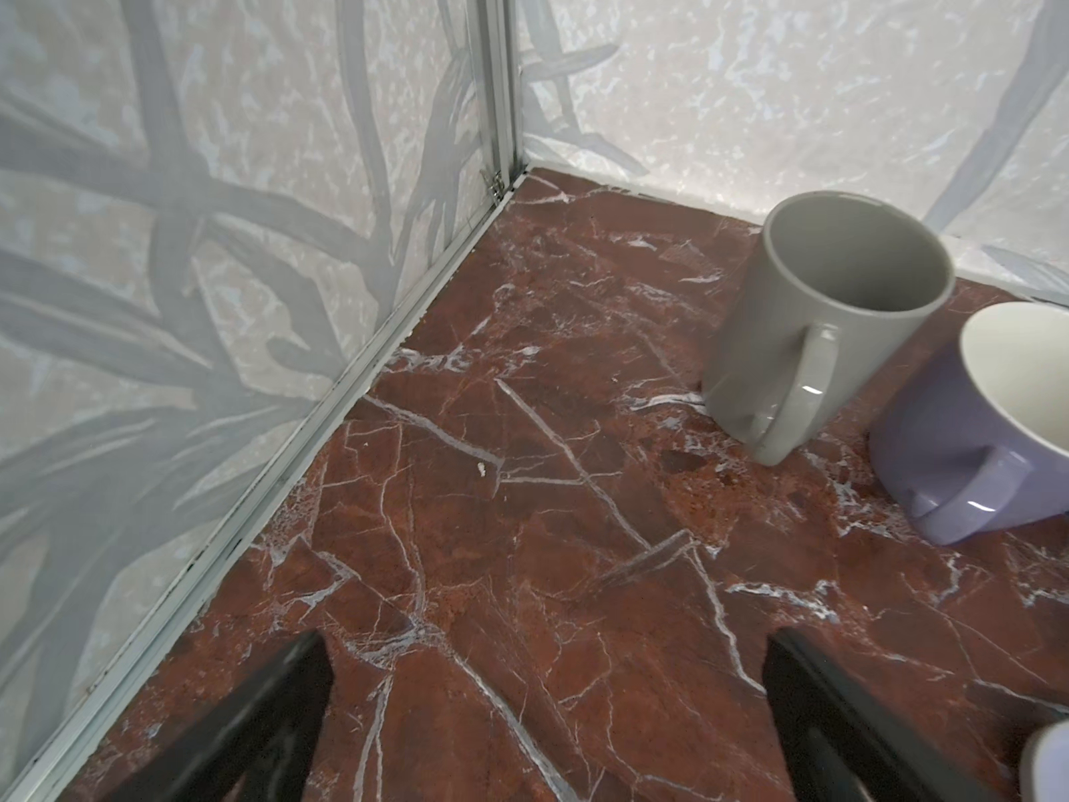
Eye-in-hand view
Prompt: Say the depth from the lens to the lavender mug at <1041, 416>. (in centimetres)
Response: about 23.6 centimetres

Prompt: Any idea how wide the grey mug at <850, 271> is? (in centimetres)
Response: about 7.4 centimetres

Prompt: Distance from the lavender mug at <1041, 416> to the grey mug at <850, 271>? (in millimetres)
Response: about 123 millimetres

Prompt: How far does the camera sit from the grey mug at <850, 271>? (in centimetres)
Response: about 23.7 centimetres

